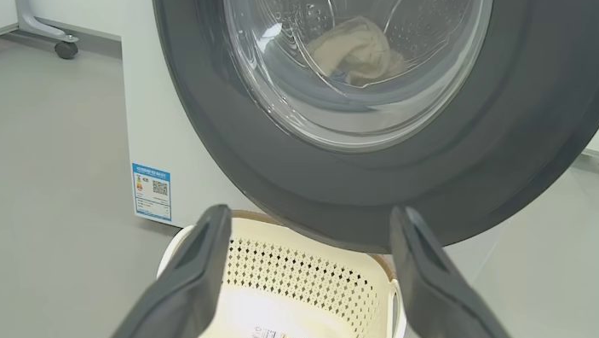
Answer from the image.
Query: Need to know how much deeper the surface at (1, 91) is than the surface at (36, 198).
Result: approx. 32.7 cm
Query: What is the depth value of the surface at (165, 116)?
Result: approx. 62.9 cm
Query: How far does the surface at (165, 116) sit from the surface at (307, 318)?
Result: approx. 39.0 cm
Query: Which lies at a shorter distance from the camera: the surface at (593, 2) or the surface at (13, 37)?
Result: the surface at (593, 2)
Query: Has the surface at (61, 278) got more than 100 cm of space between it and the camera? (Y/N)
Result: N
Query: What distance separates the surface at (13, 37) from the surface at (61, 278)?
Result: approx. 120.0 cm
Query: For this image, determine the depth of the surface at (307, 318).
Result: approx. 66.4 cm
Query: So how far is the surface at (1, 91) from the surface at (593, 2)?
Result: approx. 133.3 cm
